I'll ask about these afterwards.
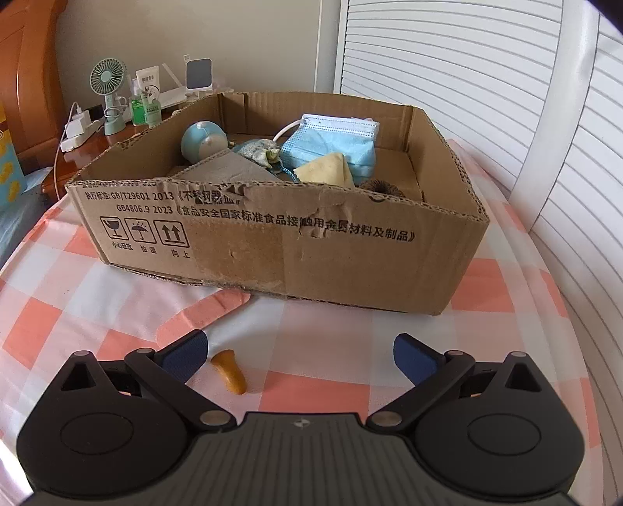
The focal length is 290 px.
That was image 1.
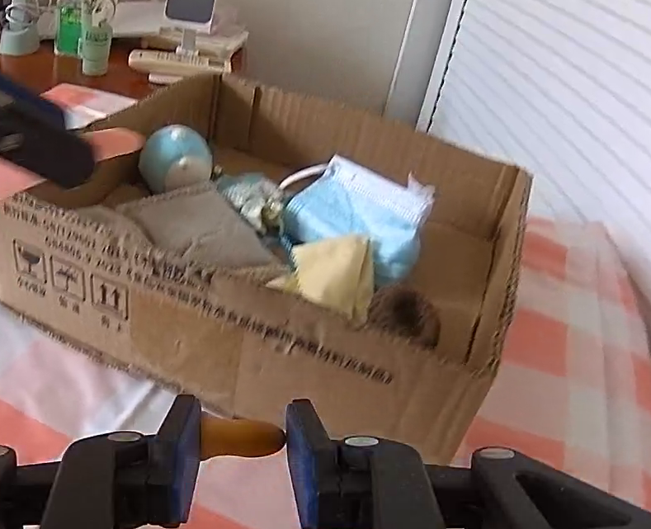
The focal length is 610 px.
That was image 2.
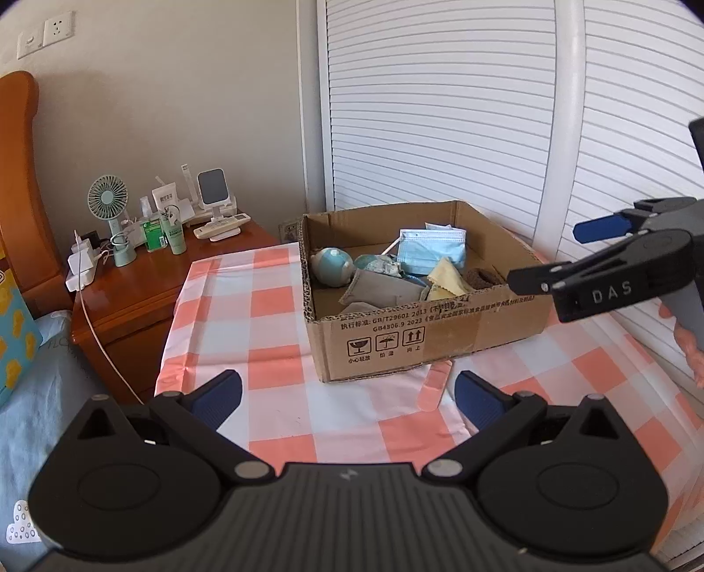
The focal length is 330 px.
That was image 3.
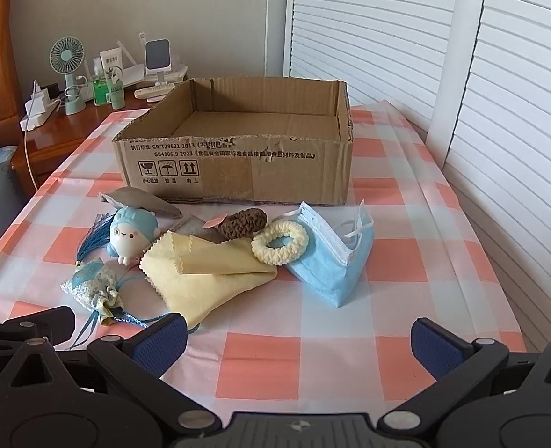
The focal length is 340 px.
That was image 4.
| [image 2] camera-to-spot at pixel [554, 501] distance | 8.0 cm |
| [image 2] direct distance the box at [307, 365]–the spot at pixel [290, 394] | 2.1 cm |
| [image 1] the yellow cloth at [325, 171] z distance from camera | 21.3 cm |
